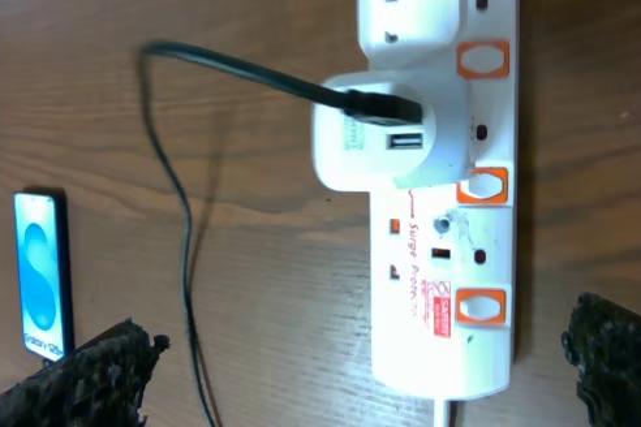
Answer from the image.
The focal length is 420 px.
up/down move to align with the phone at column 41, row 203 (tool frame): down 10 centimetres
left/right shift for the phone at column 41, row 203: left 27 centimetres
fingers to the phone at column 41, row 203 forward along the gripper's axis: 27 centimetres
